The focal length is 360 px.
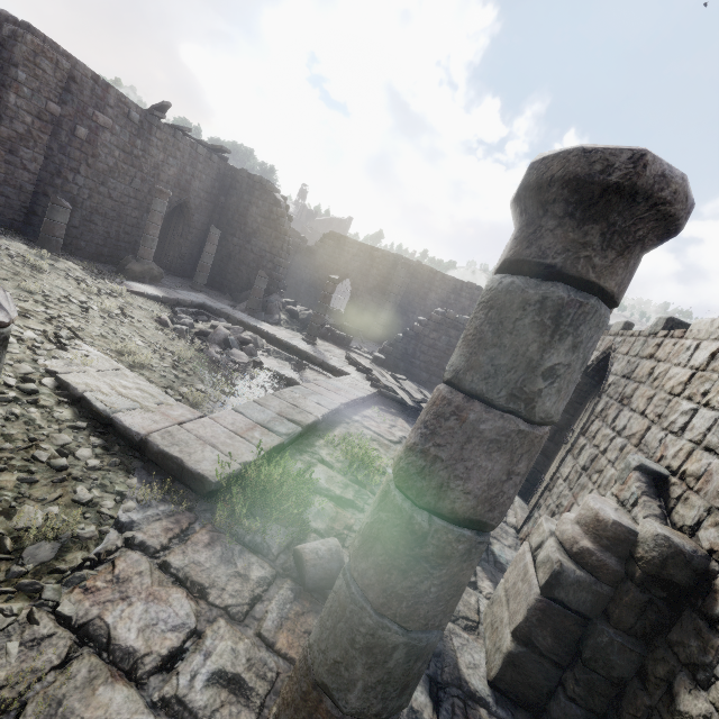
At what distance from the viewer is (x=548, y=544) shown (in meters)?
3.98

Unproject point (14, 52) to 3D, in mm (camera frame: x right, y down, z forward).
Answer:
(-10848, -9649, 11289)

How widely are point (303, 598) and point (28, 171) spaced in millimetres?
16824

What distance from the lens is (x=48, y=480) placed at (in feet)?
12.7

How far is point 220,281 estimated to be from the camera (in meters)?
21.5

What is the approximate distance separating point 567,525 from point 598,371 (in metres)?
5.26

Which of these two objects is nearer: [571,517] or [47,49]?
[571,517]

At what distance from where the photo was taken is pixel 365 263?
94.1 ft

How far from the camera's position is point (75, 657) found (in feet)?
8.70

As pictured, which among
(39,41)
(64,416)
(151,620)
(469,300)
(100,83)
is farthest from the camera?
(469,300)

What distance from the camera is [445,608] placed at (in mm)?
1523

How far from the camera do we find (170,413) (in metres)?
5.65

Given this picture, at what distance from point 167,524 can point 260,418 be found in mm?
2712

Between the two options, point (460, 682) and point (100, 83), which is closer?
point (460, 682)

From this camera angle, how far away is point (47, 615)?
9.27ft

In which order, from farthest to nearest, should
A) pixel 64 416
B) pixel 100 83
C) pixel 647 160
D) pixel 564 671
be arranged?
1. pixel 100 83
2. pixel 64 416
3. pixel 564 671
4. pixel 647 160

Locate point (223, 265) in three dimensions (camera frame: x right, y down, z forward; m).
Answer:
(-8.10, -5.57, 21.34)

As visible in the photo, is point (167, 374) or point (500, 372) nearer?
point (500, 372)

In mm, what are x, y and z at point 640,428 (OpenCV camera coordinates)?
(3960, 972, 5059)

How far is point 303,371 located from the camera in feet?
42.9

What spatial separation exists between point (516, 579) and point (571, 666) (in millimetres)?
875

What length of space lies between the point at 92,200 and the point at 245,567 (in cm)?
1750

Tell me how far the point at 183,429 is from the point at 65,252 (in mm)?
14514
